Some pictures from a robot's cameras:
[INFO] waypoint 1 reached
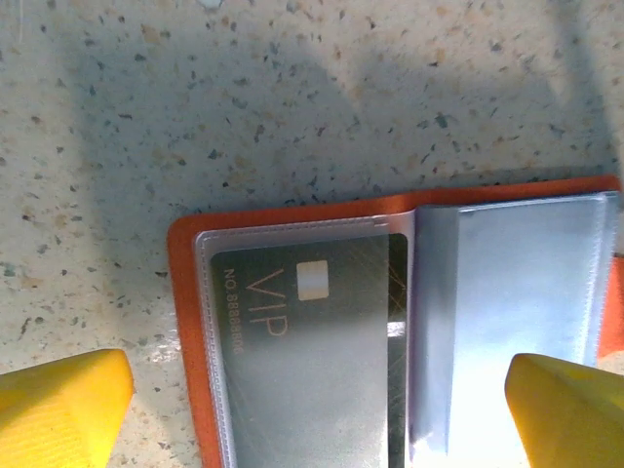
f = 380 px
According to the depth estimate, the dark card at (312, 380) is 12 centimetres from the camera.
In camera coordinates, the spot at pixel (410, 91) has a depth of 11 centimetres.
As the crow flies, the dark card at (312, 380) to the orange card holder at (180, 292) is 5 centimetres.
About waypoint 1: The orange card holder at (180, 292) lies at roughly 11 centimetres from the camera.
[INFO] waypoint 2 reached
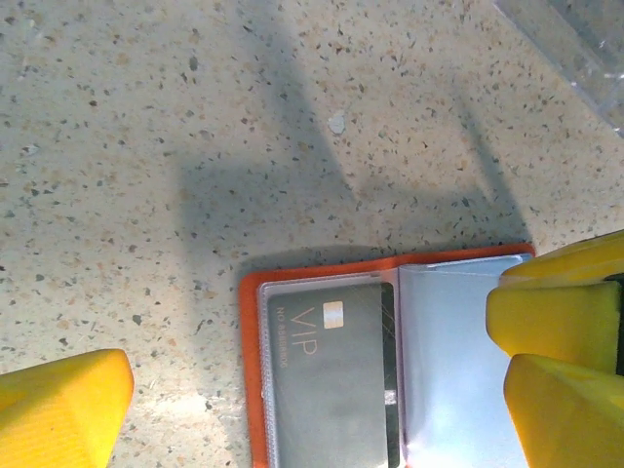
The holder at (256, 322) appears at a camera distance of 16 centimetres.
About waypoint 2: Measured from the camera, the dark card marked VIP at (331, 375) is 17 centimetres away.
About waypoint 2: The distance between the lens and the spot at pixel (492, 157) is 18 centimetres.
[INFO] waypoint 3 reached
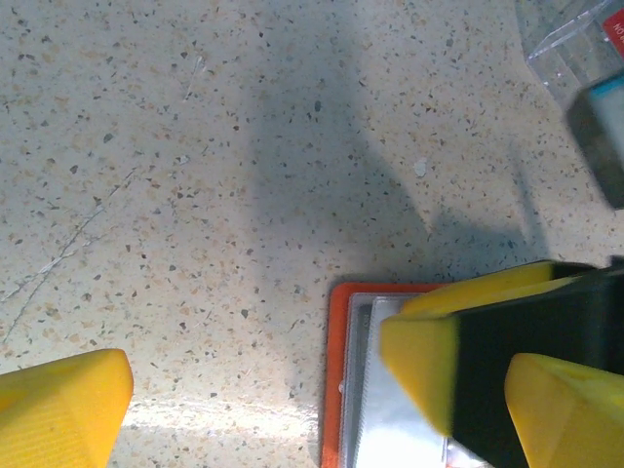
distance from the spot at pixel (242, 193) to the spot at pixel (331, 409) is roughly 11 centimetres
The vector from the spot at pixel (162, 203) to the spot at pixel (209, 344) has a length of 7 centimetres.
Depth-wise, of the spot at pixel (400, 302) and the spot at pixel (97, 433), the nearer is the spot at pixel (97, 433).
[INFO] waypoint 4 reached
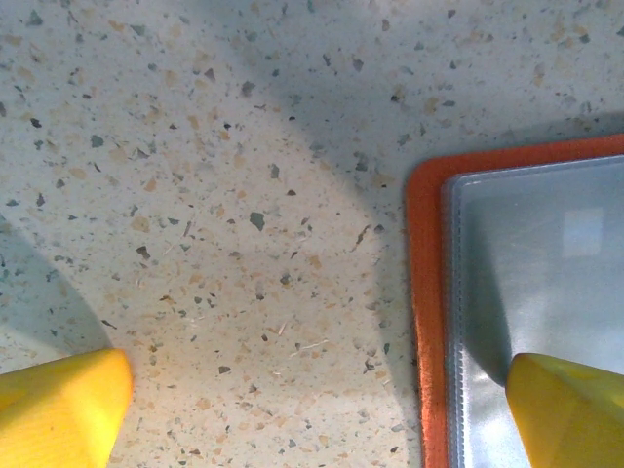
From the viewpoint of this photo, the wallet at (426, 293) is 9 centimetres away.
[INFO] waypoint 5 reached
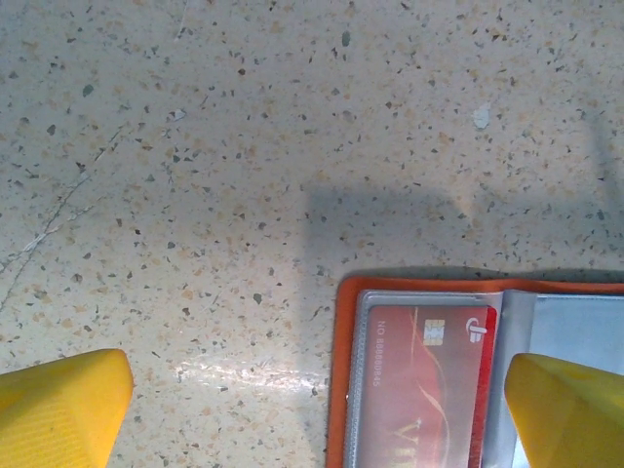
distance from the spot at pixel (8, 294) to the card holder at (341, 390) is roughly 13 centimetres
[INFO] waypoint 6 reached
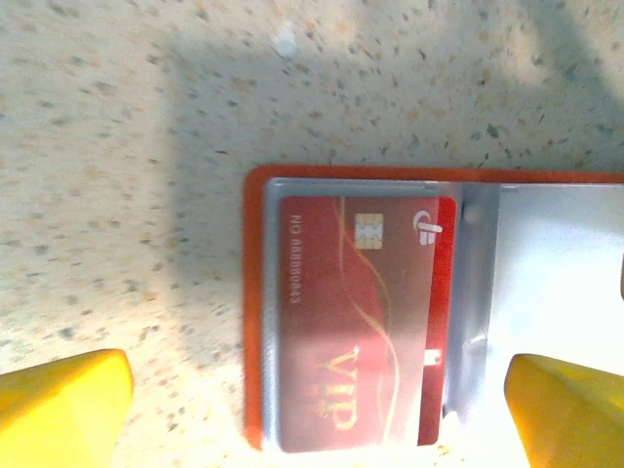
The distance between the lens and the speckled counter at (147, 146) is 12 centimetres.
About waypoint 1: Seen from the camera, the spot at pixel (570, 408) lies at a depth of 7 centimetres.
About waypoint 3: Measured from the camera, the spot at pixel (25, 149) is 15 centimetres away.
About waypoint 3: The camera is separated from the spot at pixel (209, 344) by 17 centimetres.
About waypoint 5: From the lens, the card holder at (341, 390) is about 16 centimetres away.
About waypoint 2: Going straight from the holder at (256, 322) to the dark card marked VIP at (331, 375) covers 4 centimetres.
